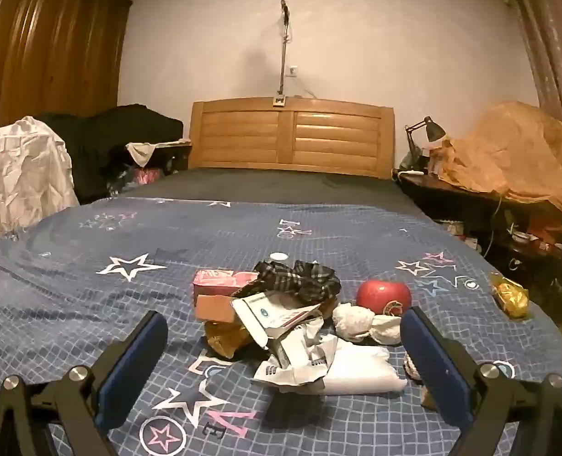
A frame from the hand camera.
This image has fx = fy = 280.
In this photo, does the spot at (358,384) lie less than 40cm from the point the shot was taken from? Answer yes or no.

yes

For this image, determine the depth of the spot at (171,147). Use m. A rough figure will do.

1.76m

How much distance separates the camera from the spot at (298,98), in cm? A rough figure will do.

187cm

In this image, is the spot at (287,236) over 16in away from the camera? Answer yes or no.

yes

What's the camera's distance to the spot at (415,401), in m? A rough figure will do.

0.22m

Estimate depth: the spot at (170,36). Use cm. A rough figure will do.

185cm

